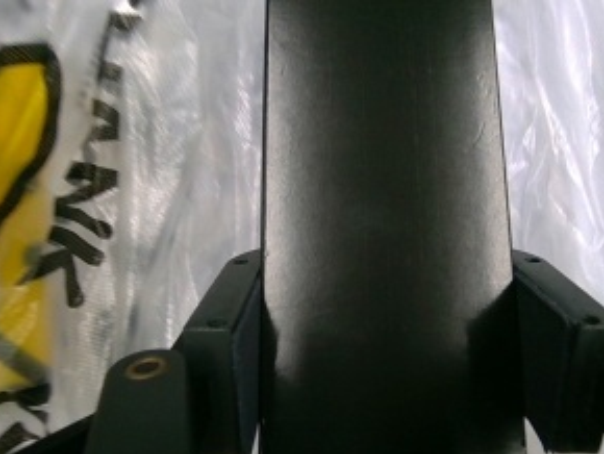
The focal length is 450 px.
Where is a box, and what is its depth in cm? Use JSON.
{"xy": [384, 188], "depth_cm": 7.8}
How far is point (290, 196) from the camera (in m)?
0.08
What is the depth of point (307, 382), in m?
0.07
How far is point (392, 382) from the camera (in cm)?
7.2
